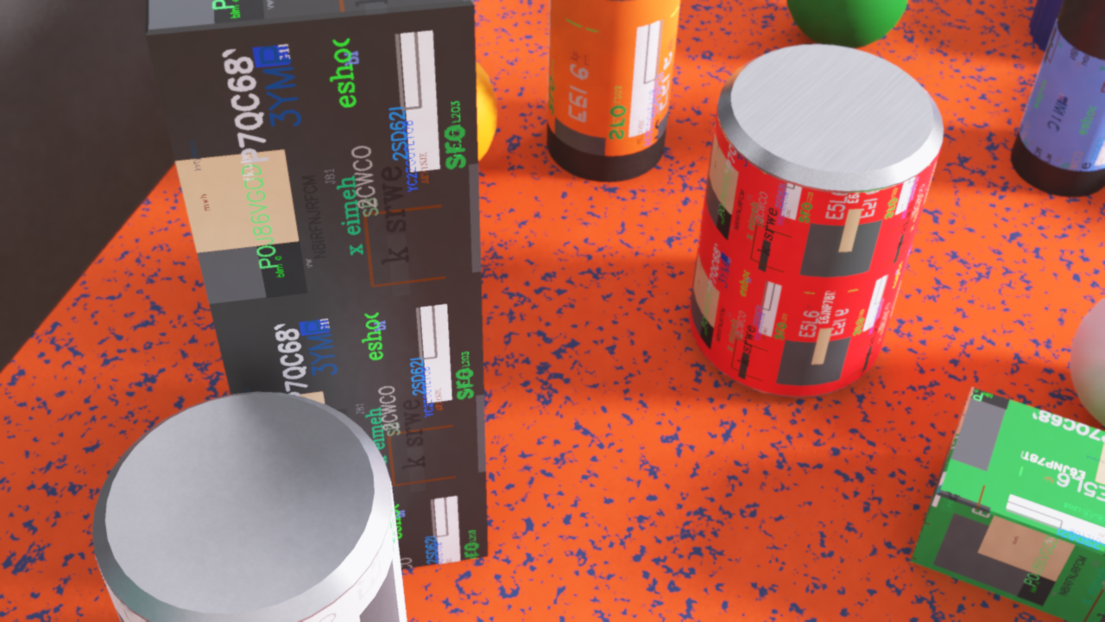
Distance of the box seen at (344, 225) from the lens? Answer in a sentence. The camera's distance to the box seen at (344, 225) comes out to 34.2 cm.
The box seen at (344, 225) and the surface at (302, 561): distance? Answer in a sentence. The direct distance between the box seen at (344, 225) and the surface at (302, 561) works out to 8.2 cm.
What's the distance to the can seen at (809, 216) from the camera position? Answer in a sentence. Seen from the camera, the can seen at (809, 216) lies at a depth of 44.2 cm.
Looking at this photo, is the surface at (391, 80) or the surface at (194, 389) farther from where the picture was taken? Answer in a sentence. Depth comparison of the surface at (391, 80) and the surface at (194, 389): the farther is the surface at (194, 389).
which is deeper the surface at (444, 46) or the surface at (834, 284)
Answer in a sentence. Between the surface at (834, 284) and the surface at (444, 46), the one that lies farther from the camera is the surface at (834, 284).
